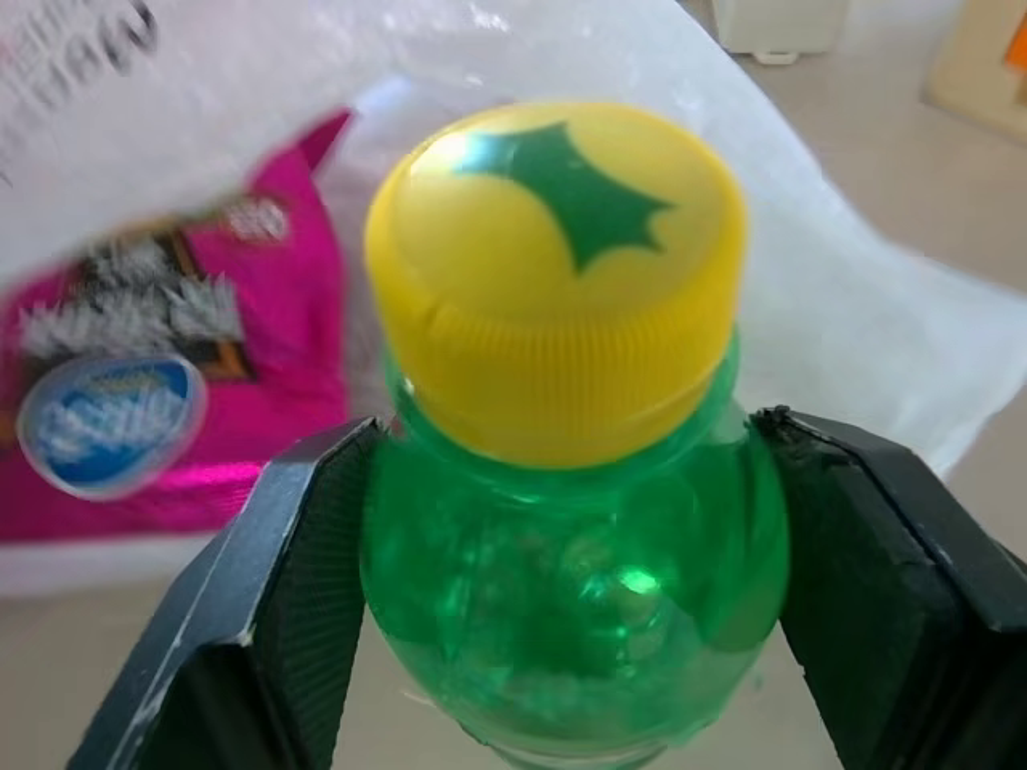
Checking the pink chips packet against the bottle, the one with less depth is the bottle.
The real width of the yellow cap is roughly 3.6 cm.
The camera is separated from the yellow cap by 6.0 cm.
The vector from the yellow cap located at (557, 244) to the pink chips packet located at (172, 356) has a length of 16.8 cm.
